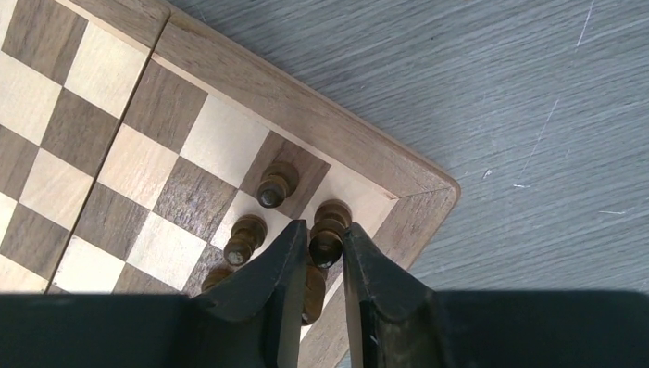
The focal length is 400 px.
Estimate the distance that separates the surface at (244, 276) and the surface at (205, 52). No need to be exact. 11 centimeters.
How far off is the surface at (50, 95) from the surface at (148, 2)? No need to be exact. 6 centimeters.
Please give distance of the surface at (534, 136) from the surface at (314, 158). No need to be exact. 11 centimeters.
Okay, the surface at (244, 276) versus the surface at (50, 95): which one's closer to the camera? The surface at (244, 276).
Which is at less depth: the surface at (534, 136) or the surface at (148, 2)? The surface at (148, 2).
